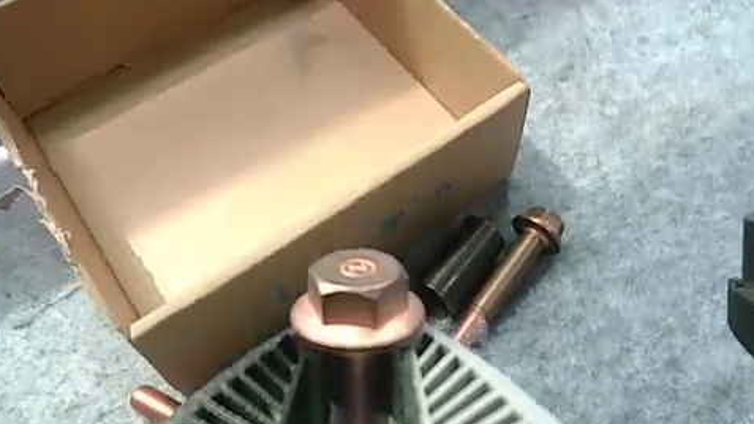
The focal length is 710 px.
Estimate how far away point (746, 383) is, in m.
0.244
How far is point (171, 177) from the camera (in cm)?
28.9
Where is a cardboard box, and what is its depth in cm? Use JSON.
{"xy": [237, 97], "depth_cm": 30.9}
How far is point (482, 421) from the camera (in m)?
0.099
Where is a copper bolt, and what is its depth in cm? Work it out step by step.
Position in the image: (539, 227)
Opposite edges: (481, 340), (548, 211)
Apparent size = √((548 − 481)² + (340 − 211)²) = 145 px
Real size ≈ 5.3 cm
Distance from the camera = focal length × real size ÷ apparent size = 710 × 5.3 ÷ 145 = 26.0 cm
